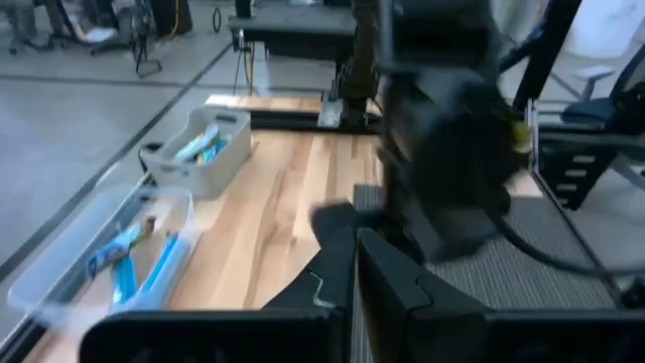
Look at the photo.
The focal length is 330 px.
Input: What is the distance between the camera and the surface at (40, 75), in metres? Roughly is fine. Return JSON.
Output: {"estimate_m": 3.22}
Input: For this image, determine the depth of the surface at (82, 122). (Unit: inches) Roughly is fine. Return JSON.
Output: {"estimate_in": 99}
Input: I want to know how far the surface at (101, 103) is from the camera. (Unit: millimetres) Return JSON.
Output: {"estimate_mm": 2774}
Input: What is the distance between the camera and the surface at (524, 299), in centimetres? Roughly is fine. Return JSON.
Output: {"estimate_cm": 43}
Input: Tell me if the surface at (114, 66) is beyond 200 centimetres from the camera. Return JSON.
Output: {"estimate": true}
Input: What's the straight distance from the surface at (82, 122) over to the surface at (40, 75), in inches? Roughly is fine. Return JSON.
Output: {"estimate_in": 52}
